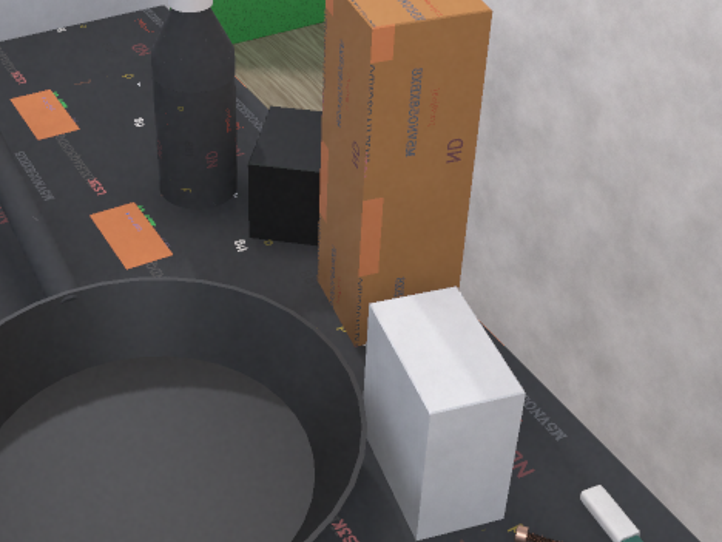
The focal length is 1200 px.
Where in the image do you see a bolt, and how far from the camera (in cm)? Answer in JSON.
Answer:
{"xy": [537, 539], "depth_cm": 63.9}

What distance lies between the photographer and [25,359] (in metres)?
0.701

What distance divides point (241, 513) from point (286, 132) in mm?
293

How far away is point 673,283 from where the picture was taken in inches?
45.17

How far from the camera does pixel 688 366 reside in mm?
1166

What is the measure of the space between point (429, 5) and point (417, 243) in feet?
0.493

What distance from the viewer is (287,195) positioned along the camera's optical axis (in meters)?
0.810

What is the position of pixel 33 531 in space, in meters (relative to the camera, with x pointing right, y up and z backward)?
(-0.172, -0.137, -0.628)

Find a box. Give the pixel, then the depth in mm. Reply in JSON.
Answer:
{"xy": [440, 411], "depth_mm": 583}

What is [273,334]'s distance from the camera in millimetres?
716

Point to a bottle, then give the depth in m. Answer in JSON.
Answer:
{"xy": [195, 99], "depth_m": 0.804}

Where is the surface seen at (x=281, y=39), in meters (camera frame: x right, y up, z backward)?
(-0.161, 0.471, -2.414)

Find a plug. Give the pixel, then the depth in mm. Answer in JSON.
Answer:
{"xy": [611, 519], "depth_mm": 650}

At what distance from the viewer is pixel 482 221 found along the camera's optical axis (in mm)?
1407

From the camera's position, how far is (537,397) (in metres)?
0.729

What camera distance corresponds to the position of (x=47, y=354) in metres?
0.709

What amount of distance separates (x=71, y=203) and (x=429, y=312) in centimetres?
34.0
